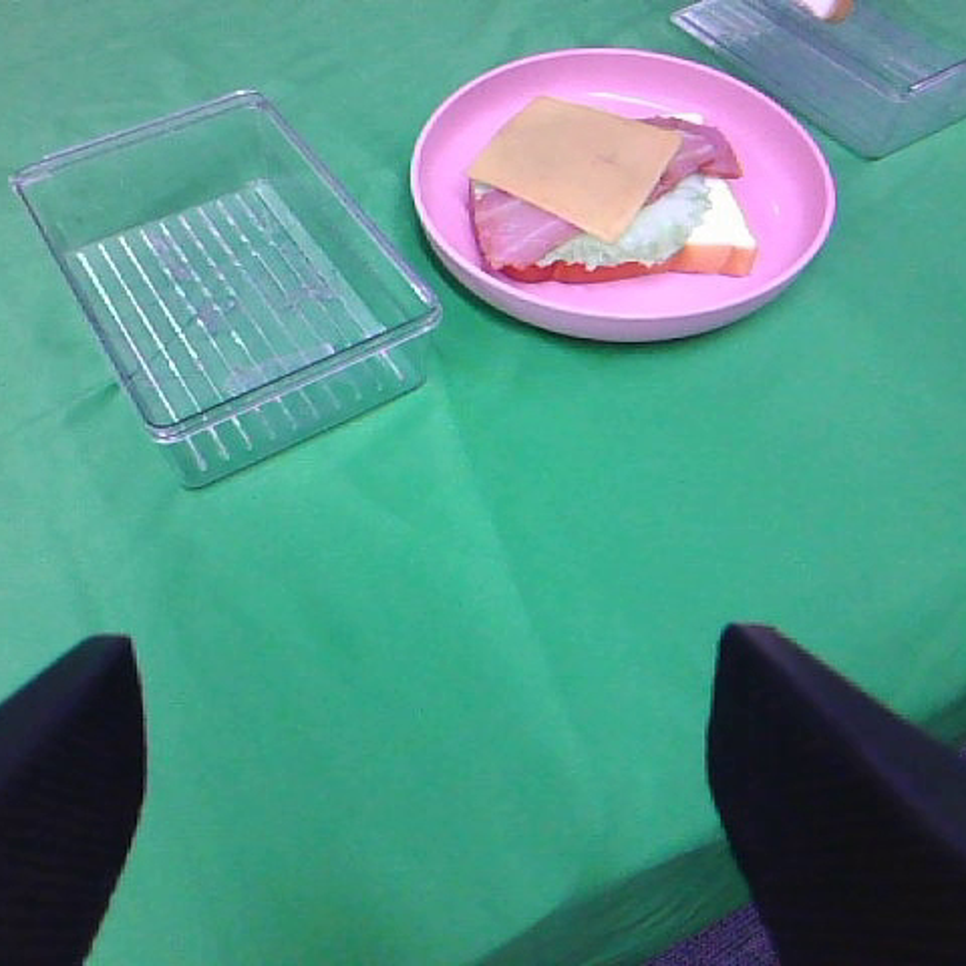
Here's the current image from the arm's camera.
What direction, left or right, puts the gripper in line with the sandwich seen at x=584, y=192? Right
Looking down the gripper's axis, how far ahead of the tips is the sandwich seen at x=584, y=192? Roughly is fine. 40 centimetres
